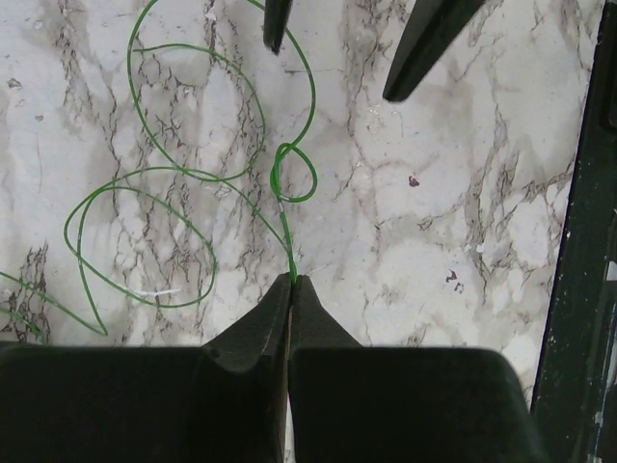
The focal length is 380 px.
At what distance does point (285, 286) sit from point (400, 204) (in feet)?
0.587

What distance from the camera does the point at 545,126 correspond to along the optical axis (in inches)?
12.25

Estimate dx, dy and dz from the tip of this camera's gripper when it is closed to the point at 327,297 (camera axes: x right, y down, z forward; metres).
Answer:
(0.018, 0.026, 0.125)

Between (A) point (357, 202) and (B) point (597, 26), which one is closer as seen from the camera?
(A) point (357, 202)

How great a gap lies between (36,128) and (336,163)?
0.654ft

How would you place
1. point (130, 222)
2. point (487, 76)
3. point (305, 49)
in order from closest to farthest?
1. point (130, 222)
2. point (305, 49)
3. point (487, 76)

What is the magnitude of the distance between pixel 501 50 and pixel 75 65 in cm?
31.7

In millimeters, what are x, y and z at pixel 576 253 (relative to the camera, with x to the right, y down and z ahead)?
(225, 14, 317)

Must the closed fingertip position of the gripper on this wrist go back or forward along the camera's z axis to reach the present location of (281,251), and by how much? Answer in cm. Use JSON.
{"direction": "forward", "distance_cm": 11.9}

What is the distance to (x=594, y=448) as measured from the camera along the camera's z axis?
0.315 m

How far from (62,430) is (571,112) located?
1.288ft

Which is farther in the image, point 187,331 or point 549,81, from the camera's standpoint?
point 549,81

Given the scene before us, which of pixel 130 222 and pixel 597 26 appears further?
pixel 597 26

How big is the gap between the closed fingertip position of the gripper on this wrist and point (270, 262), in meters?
0.120

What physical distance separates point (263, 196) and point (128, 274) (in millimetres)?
104

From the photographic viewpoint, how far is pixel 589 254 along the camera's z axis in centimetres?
31.9

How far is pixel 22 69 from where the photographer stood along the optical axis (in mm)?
238

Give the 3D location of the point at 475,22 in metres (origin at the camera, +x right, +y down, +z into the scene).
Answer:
(0.132, -0.171, 0.300)

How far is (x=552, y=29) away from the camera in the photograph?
314 mm

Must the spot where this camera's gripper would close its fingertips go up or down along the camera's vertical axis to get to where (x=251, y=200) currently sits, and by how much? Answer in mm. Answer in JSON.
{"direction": "up", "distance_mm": 44}

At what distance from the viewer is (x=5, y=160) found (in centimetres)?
23.6

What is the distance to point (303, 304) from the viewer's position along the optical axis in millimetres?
109

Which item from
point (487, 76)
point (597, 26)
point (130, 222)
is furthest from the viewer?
point (597, 26)

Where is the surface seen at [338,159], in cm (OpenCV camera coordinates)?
(2.0, -5.6, 27.7)

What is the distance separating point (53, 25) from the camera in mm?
242

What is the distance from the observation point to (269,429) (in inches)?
2.51

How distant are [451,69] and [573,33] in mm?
121
